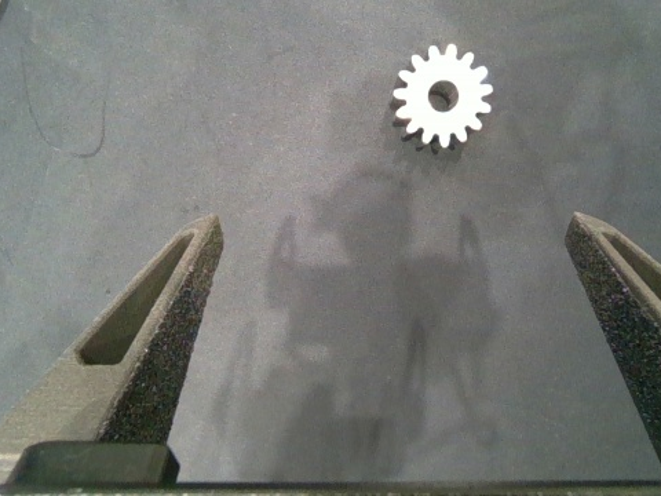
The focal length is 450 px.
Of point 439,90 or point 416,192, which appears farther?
point 416,192

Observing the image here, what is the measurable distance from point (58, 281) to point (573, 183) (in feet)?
1.037

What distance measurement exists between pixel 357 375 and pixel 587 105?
209mm

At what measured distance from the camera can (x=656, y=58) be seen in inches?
9.46

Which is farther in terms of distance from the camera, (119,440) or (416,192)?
(416,192)

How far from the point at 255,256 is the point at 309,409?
0.103 meters

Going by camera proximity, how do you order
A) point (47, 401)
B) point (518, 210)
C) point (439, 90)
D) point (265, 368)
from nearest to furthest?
point (47, 401)
point (439, 90)
point (518, 210)
point (265, 368)

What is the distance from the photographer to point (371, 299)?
27.1 centimetres

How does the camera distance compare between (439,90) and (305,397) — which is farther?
(305,397)

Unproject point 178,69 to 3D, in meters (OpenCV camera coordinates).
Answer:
(-0.087, -0.102, 0.260)

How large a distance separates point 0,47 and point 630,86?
360 mm

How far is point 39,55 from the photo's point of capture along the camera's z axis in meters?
0.264

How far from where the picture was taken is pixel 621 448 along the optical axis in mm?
274

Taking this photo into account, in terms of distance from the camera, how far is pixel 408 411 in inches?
10.99

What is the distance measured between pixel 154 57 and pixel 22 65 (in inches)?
3.06

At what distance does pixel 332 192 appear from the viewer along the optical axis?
263 millimetres

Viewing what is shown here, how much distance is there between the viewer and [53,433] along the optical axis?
0.221ft

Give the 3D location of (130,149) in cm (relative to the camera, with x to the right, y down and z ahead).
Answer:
(-11.7, -5.8, 26.8)

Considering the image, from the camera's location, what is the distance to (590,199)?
0.831 ft

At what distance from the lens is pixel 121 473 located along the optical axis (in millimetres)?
62

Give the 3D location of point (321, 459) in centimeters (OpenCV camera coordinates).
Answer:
(-0.5, 13.6, 28.8)

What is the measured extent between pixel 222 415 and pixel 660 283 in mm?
259

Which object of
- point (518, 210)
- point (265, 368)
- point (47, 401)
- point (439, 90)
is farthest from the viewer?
point (265, 368)
